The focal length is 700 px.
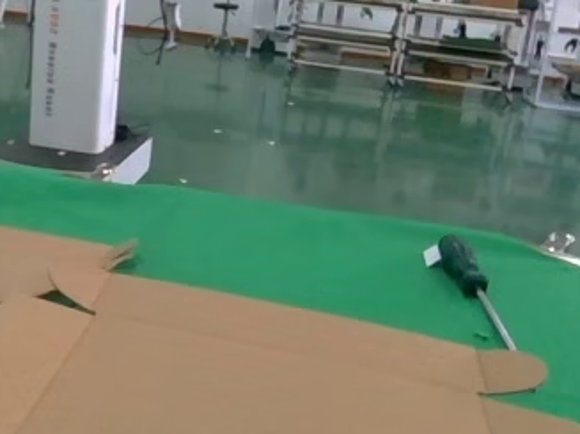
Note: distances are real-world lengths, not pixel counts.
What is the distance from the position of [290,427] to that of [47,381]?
0.419 feet

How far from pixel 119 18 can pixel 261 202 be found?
199.1cm

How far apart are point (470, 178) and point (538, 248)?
3.363 m

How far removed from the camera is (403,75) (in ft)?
21.616

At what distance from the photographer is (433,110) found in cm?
561.1

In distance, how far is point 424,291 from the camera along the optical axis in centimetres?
66.8

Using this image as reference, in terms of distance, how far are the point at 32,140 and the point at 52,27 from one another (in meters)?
0.447

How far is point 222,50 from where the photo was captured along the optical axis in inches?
263.21

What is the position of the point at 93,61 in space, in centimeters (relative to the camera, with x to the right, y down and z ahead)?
(-71.6, -57.0, 244.1)

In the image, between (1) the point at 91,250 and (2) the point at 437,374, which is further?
(1) the point at 91,250

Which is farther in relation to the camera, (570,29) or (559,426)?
(570,29)

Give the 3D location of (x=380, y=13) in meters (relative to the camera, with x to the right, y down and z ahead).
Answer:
(0.838, -1.920, 6.587)

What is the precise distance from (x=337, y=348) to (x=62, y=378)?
0.168 metres

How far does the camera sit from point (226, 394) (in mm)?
379

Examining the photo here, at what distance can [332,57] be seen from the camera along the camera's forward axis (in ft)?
21.873

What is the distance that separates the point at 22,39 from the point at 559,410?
20.203 feet

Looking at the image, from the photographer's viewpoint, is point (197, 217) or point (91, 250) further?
point (197, 217)

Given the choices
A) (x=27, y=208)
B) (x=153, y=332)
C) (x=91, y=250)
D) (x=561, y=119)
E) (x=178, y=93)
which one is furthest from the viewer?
(x=561, y=119)

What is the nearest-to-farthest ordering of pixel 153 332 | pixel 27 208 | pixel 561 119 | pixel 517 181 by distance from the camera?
pixel 153 332
pixel 27 208
pixel 517 181
pixel 561 119

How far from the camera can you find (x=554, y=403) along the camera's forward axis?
1.735ft

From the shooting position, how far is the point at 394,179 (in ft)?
12.619

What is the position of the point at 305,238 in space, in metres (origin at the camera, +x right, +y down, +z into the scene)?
(0.015, 0.021, 0.740)

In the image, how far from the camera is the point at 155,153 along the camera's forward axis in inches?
144.33
